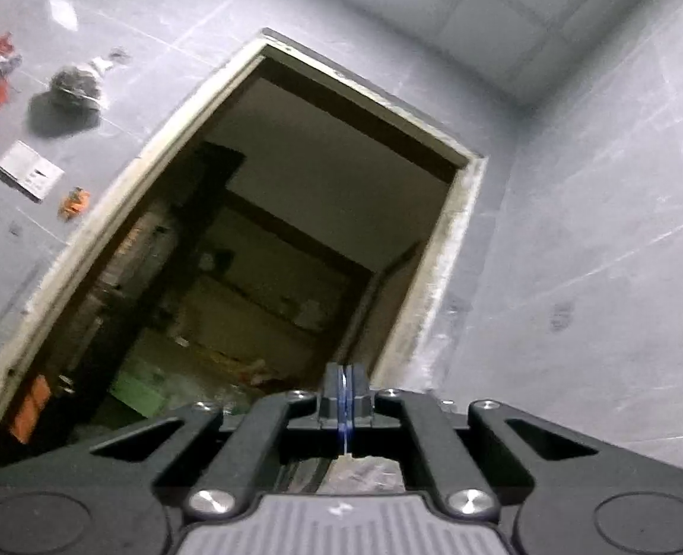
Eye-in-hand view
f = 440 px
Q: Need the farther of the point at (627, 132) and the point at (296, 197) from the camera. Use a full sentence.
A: Comparing the point at (627, 132) with the point at (296, 197), the object at greater depth is the point at (296, 197).
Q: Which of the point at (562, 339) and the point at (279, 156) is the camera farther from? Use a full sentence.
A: Seen from the camera, of the point at (562, 339) and the point at (279, 156) the further one is the point at (279, 156).
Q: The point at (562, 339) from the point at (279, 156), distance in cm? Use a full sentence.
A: The distance separating the point at (562, 339) and the point at (279, 156) is roughly 160 centimeters.
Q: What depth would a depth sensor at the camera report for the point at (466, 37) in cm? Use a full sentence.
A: From the look of it, the point at (466, 37) is 125 centimeters from the camera.
